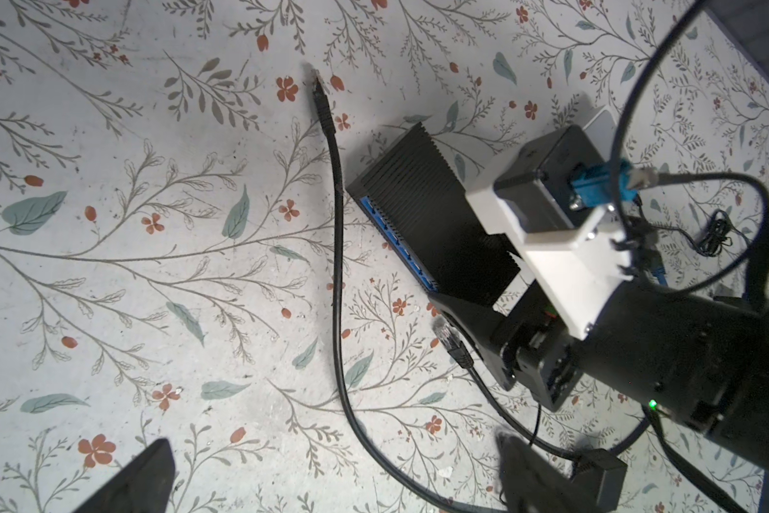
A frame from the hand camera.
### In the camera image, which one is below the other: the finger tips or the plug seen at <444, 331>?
The finger tips appear below the plug seen at <444, 331> in the camera image.

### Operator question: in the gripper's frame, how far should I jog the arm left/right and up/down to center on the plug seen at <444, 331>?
Aligning the claw with the plug seen at <444, 331> in gripper coordinates takes 9.5 cm right and 8.1 cm down.

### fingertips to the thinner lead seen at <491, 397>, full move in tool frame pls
You'd move 14.4 cm right, 14.4 cm down and 15.6 cm forward.

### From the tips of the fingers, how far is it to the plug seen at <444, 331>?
I estimate 20.7 cm.

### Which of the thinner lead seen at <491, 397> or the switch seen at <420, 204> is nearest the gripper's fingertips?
The switch sits closer.

